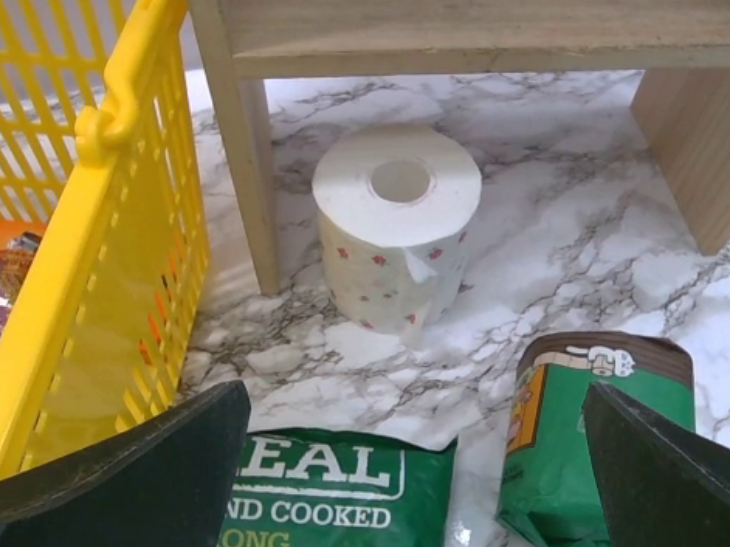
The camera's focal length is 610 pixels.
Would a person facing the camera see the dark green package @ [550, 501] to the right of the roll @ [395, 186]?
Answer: No
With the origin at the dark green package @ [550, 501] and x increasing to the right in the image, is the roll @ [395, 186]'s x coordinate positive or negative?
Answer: Negative
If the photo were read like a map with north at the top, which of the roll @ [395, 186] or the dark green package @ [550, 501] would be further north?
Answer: The roll
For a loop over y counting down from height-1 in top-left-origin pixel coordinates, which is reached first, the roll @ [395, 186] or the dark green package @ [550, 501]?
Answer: The dark green package
